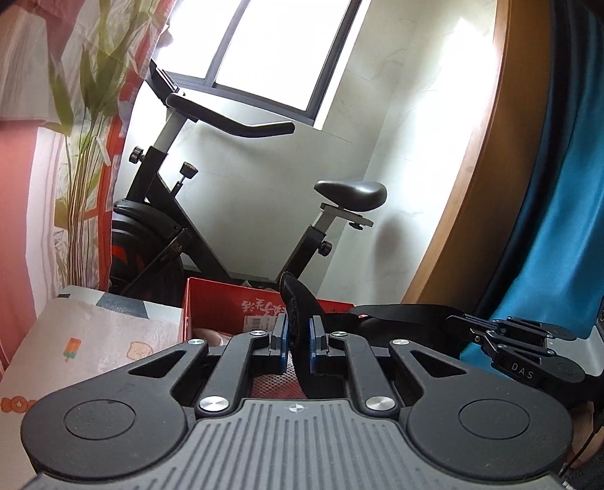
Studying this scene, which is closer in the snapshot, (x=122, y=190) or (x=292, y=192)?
(x=122, y=190)

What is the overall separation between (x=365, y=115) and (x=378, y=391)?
4.143 feet

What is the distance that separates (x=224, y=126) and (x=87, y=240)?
15.77 inches

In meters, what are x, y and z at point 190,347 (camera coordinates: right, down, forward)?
(-0.036, 0.032, 0.088)

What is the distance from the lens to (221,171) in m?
1.067

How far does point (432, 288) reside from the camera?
29.95 inches

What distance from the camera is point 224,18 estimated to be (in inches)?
35.76

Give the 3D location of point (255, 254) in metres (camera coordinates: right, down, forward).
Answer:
(-0.186, 0.004, 1.234)

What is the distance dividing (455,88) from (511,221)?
1.620 feet

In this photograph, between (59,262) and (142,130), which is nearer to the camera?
(59,262)

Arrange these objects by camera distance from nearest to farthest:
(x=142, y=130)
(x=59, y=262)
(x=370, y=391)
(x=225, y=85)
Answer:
(x=370, y=391) → (x=59, y=262) → (x=142, y=130) → (x=225, y=85)

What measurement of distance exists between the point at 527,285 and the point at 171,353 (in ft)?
2.392

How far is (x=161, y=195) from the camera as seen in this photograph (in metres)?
0.775

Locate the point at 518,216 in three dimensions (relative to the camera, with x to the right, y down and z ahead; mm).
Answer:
(759, -130, 747)

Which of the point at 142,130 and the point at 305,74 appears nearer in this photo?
the point at 142,130

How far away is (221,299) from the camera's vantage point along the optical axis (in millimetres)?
432

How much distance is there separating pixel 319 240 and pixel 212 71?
2.851ft

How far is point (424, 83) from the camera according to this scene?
895mm

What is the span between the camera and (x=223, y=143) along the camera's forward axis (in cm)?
102.5

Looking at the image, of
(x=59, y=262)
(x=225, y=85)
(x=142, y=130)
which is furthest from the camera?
(x=225, y=85)

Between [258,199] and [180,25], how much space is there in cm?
93.9

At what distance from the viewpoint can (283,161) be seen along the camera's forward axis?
1116mm

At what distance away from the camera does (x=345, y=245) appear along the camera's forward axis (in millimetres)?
1259
